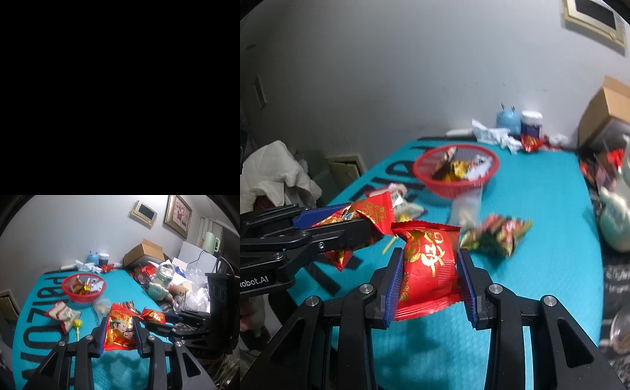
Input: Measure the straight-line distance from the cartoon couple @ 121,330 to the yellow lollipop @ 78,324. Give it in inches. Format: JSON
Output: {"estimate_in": 7.2}
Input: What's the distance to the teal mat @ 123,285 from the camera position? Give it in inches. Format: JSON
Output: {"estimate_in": 19.1}
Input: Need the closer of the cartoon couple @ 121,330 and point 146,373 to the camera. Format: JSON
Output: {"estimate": "cartoon couple @ 121,330"}
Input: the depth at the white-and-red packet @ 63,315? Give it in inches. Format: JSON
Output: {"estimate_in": 8.3}
